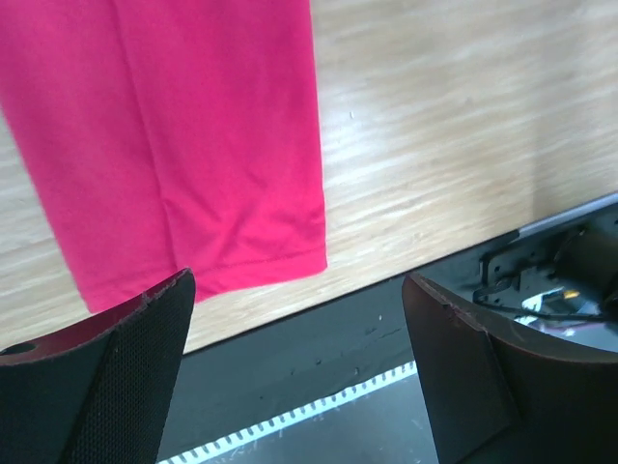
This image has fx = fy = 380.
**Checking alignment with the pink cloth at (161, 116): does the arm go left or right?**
Left

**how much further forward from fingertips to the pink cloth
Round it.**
12 centimeters

